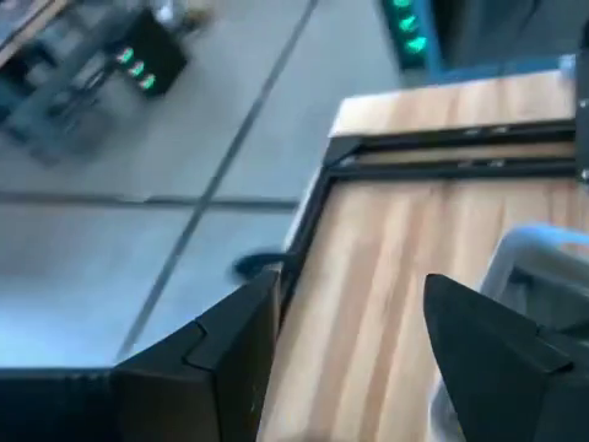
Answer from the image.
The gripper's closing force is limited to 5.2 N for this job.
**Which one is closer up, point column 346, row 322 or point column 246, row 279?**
point column 346, row 322

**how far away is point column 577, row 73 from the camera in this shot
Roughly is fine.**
44 cm

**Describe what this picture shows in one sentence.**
A blurry view past two dark gripper fingers shows a wooden tabletop with black bars along its edges, part of a pale container at the right, and a grey tiled floor with green lights in the background.

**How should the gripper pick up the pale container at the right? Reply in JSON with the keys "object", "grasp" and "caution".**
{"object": "pale container", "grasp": "pinch the rim with one finger inside and one outside", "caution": "use gentle force and keep it level while lifting"}

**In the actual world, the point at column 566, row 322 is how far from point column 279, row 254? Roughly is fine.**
33 cm

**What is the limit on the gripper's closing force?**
The closing force is limited to 5.2 N.

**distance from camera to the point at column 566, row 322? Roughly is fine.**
33 cm

